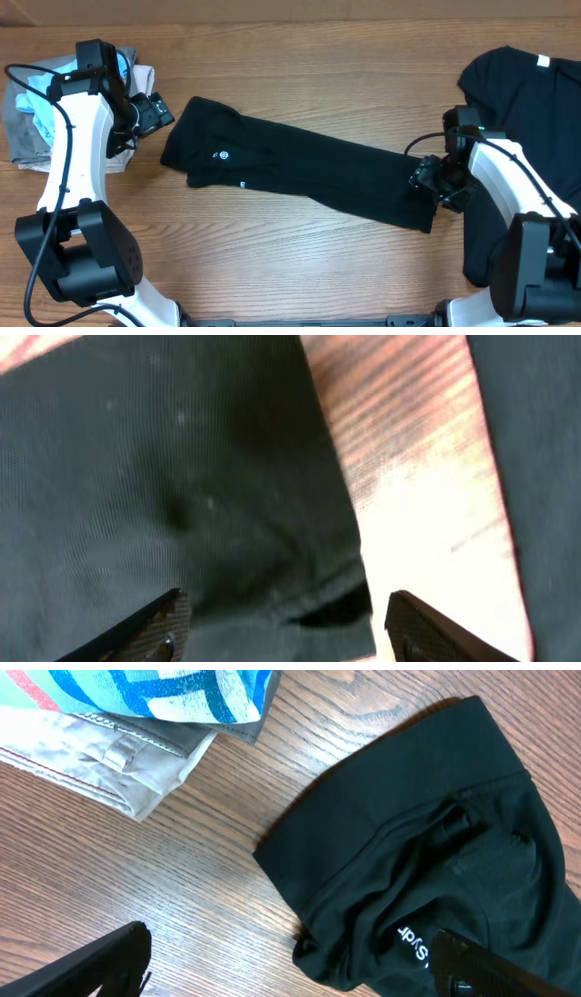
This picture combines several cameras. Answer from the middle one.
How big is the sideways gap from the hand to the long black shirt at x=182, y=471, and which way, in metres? left 0.041 m
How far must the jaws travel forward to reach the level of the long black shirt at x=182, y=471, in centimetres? 3.5 cm
